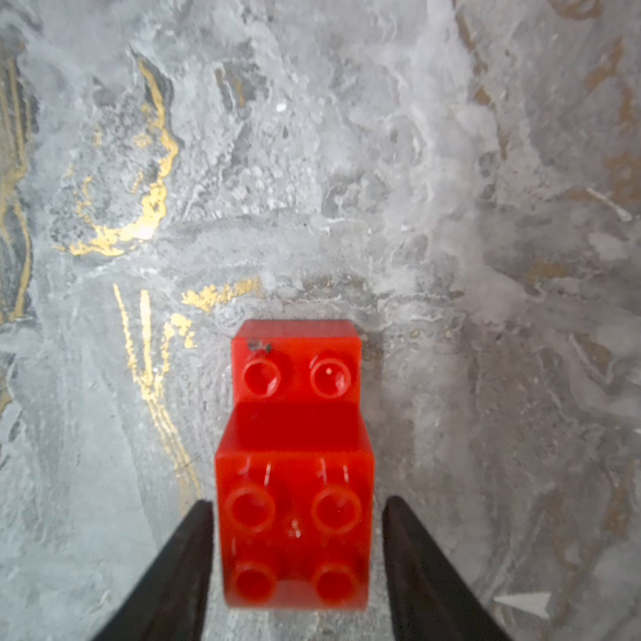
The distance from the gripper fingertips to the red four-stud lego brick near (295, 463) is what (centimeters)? About 3.2 cm.
